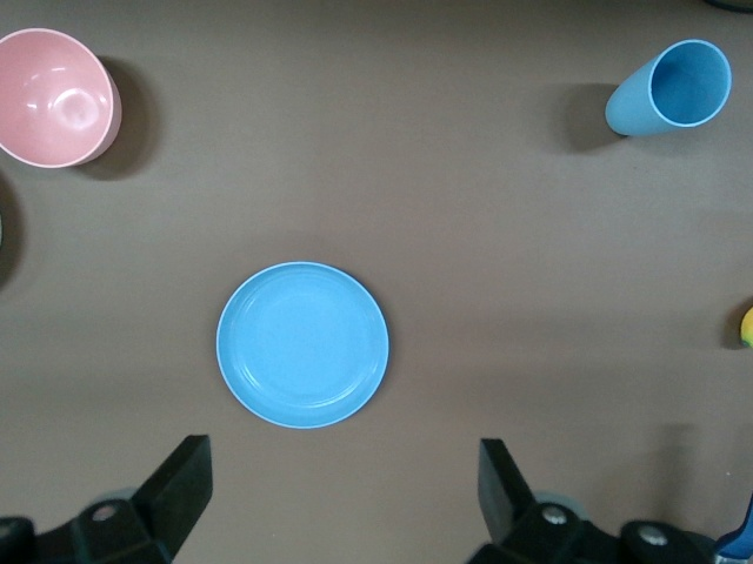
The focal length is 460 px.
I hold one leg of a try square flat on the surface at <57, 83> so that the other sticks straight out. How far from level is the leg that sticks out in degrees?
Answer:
~69 deg
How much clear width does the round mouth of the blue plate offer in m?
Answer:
~0.188 meters
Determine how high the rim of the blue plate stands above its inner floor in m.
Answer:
~0.015 meters
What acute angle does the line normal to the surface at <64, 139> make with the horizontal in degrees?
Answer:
~77 deg
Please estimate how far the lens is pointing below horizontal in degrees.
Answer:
~83 deg
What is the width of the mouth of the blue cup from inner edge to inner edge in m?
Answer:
~0.077 meters
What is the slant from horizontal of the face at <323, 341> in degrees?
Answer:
~1 deg
